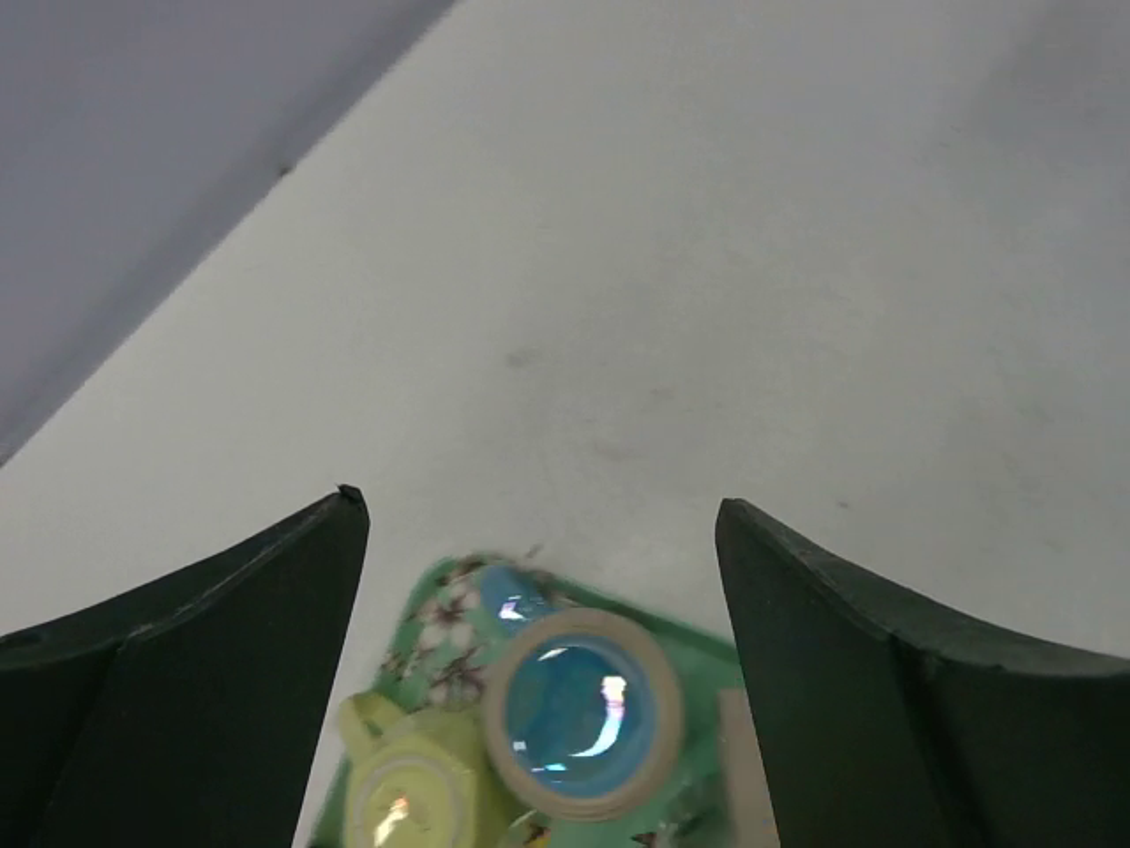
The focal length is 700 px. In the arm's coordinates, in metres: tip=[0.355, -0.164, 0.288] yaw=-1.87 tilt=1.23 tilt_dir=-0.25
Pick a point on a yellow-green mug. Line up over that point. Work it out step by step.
Yellow-green mug: at (426, 790)
Where the gripper would land: (631, 617)
Offset right in the picture: about -0.077 m
Offset up in the picture: about -0.078 m
Picture right, in the arm's axes = (cos(yaw), sin(yaw)) = (cos(-1.87), sin(-1.87)) = (-0.295, -0.956)
Picture up, in the arm's axes = (-sin(yaw), cos(yaw)) = (0.956, -0.295)
Move = offset right * picture right + offset up * picture up = -0.077 * (-0.295, -0.956) + (-0.078) * (0.956, -0.295) = (-0.052, 0.097) m
New position = tip + move = (0.355, -0.164) + (-0.052, 0.097) = (0.303, -0.067) m
Length of the move = sqrt((-0.052)^2 + 0.097^2) = 0.110 m
Lined up already (within 0.02 m)? 0.110 >= 0.02, so no
